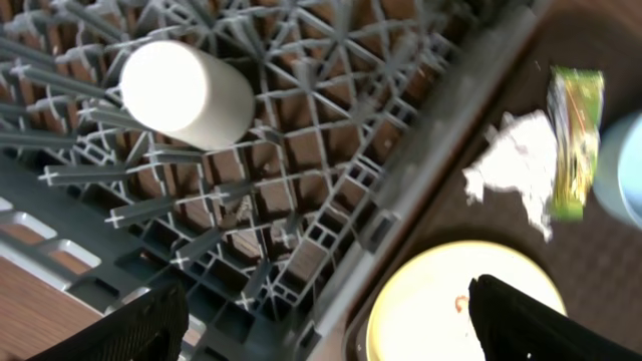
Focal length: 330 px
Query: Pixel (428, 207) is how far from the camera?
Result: 0.311 m
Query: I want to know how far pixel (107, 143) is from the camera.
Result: 0.288 m
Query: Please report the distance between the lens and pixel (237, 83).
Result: 0.247 m
